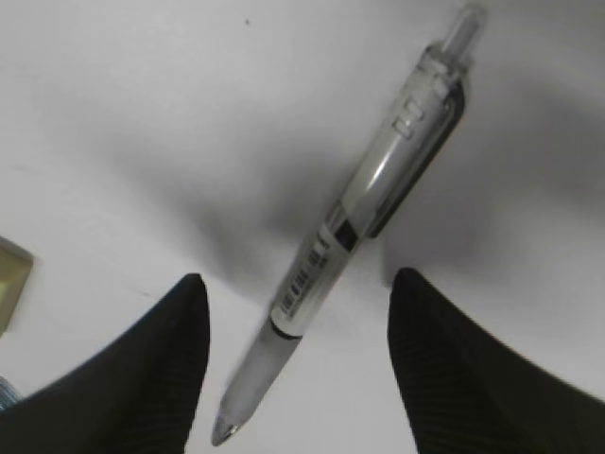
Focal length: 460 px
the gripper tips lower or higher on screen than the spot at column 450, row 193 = Lower.
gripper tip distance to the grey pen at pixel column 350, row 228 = 2.5 centimetres.
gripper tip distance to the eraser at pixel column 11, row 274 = 8.3 centimetres.
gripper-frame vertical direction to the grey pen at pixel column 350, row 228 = Up.
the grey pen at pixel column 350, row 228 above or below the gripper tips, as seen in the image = Above.
